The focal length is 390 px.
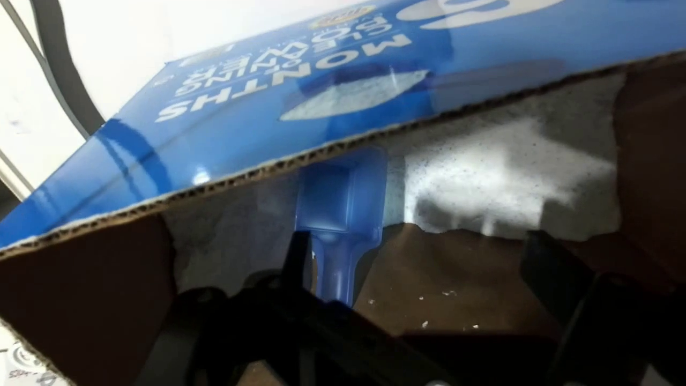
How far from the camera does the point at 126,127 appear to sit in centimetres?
18.5

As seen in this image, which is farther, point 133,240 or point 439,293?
point 439,293

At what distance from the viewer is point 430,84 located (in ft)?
0.407

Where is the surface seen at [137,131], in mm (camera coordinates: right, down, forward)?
(-92, -29, 173)

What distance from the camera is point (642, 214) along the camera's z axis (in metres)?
0.228

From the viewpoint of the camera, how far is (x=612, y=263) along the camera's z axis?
237 millimetres

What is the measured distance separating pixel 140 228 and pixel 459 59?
0.600 feet

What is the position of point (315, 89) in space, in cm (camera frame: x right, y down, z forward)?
(-1.1, -4.1, 15.1)

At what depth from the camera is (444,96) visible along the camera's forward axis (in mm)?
113

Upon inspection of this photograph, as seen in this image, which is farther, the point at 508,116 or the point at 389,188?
the point at 389,188

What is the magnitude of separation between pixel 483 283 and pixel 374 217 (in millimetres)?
82

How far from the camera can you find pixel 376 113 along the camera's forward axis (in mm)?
116

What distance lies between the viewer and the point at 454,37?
0.159 m

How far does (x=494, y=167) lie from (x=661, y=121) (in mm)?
99

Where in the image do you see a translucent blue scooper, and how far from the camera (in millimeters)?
(343, 199), 273 millimeters

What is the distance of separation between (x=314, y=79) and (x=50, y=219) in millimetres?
104

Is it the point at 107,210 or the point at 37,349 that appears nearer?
the point at 107,210

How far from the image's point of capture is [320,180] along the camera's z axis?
0.909ft
